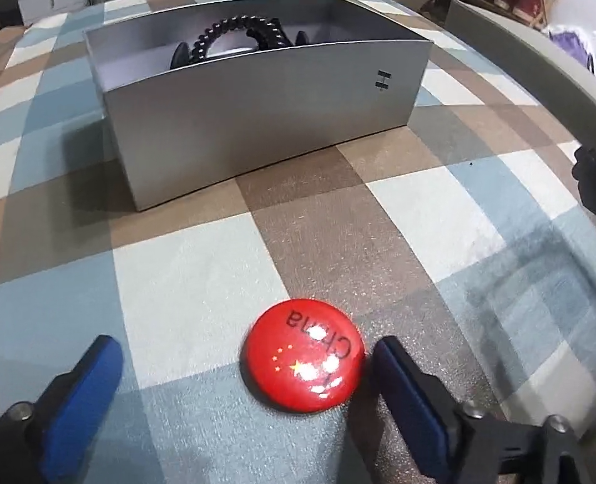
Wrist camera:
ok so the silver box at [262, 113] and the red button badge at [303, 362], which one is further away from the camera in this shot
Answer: silver box
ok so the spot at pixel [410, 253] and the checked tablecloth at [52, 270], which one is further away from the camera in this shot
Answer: spot at pixel [410, 253]
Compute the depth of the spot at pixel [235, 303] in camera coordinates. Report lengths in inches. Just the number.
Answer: 5
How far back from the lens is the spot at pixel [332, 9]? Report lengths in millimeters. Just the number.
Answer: 218
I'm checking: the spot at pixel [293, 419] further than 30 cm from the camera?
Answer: No.
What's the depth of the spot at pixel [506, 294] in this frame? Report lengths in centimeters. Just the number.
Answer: 15
